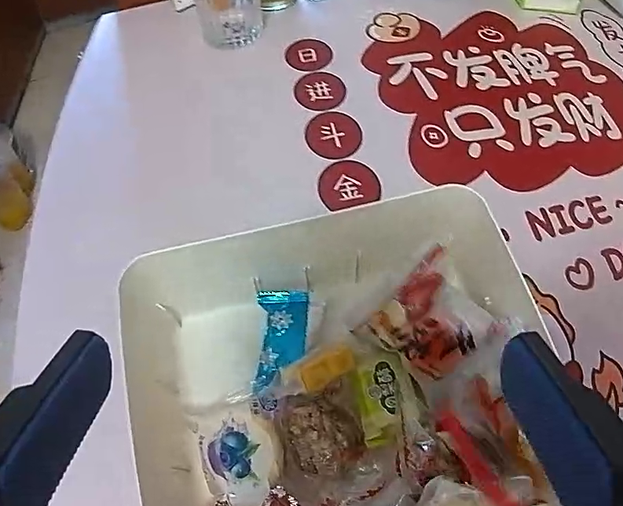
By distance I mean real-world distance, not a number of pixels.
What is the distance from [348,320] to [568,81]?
39.2 centimetres

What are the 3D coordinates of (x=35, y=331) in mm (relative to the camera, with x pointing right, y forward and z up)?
(-231, 359, -71)

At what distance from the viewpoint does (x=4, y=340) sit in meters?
1.11

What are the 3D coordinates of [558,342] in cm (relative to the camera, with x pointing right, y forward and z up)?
(18.9, 33.4, -7.2)

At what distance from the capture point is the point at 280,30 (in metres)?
0.55

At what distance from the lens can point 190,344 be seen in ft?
1.14

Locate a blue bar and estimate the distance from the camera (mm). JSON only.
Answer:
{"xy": [280, 330], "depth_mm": 329}

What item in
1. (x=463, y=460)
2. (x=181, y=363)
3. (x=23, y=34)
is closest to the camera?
(x=463, y=460)

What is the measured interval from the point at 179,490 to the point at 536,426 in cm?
25.1

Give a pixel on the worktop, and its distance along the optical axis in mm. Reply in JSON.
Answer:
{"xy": [163, 141], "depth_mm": 460}

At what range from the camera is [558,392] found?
8.2 cm

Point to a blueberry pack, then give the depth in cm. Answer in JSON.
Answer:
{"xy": [232, 448], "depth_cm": 27.1}

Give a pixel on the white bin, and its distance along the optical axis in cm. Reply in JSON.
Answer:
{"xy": [304, 236], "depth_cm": 31.0}

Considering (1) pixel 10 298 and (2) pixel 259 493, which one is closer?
(2) pixel 259 493

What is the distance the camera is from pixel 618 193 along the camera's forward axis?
15.78 inches

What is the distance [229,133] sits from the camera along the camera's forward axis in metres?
0.46

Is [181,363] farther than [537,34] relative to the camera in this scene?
No

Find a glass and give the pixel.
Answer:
[232, 8]

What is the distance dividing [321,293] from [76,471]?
0.23 m

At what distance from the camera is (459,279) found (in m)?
0.35

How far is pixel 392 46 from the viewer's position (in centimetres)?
52.2

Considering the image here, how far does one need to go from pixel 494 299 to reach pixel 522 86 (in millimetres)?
299
